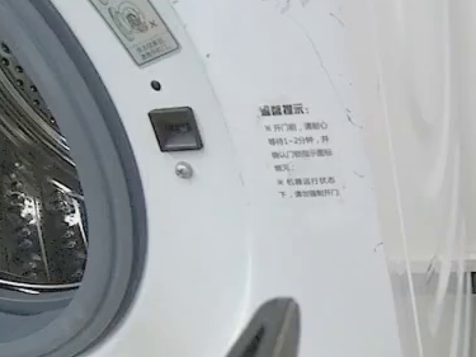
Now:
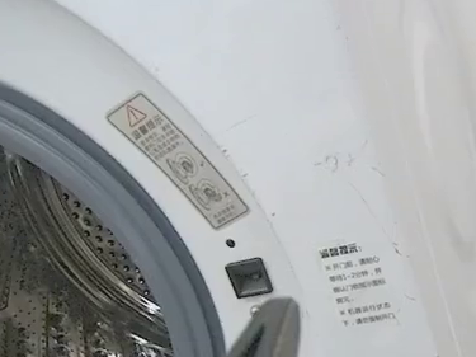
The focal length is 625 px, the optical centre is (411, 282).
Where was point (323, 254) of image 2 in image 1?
[263, 112]
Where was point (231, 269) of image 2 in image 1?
[155, 118]
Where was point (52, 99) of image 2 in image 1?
out of view
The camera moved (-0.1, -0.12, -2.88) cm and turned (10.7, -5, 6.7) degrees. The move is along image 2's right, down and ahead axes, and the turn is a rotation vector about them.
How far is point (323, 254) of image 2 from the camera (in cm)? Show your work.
In image 1: (263, 112)
Lens distortion: small
Corrected for the turn = (263, 112) rotated by (-10.7, 5, -6.7) degrees = (312, 249)
Parallax in x = 312 - 323 = -11 px
Pixels from centre = 312 - 411 = -99 px
Depth = (focal length * move right - pixels from centre * move ahead) / parallax = (625 * (-0.1) - (-99) * (-2.88)) / (-11) = (-62.5 - 285.12) / (-11) = -347.62 / (-11) = 31.6 cm
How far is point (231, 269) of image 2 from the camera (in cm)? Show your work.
In image 1: (155, 118)
Lens distortion: small
Corrected for the turn = (155, 118) rotated by (-10.7, 5, -6.7) degrees = (213, 267)
Parallax in x = 213 - 231 = -18 px
Pixels from centre = 213 - 411 = -198 px
Depth = (focal length * move right - pixels from centre * move ahead) / parallax = (625 * (-0.1) - (-198) * (-2.88)) / (-18) = (-62.5 - 570.24) / (-18) = -632.74 / (-18) = 35.2 cm
